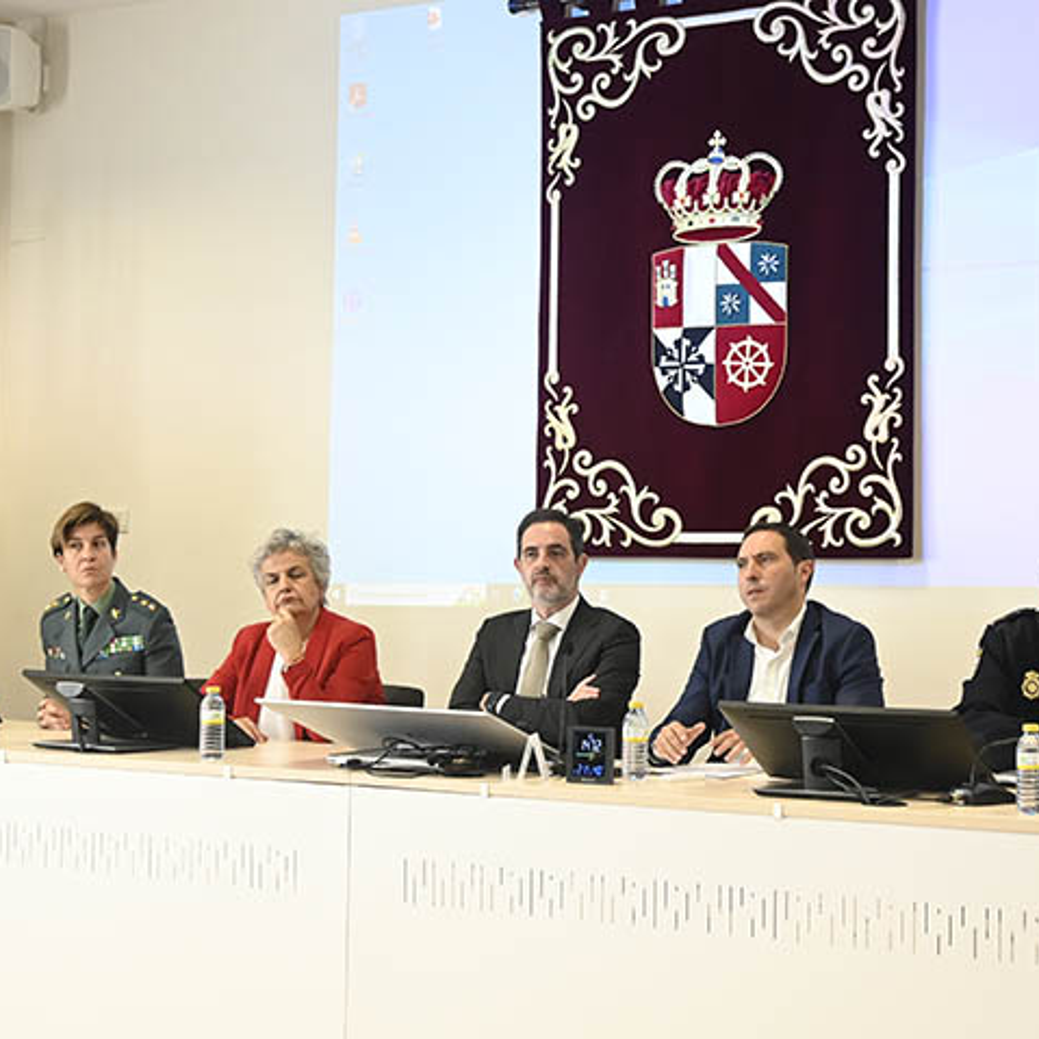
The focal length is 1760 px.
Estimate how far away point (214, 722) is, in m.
3.779
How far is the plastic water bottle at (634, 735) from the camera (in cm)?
348.4
